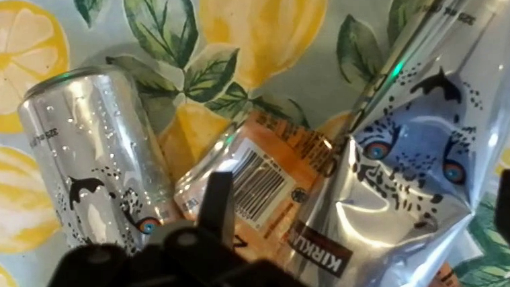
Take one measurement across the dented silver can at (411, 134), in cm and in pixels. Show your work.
Real size ≈ 5.6 cm
Edges: (357, 105), (486, 174)
Apparent size = √((486 - 357)² + (174 - 105)²) = 146 px
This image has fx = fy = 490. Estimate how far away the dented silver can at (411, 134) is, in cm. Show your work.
Distance = focal length × real size / apparent size = 490 × 5.6 / 146 = 18.8 cm
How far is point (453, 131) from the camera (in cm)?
18.5
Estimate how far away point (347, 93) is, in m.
0.254
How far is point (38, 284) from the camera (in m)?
0.287
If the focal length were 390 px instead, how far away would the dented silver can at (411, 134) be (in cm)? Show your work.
Distance = focal length × real size / apparent size = 390 × 5.6 / 146 = 15.0 cm
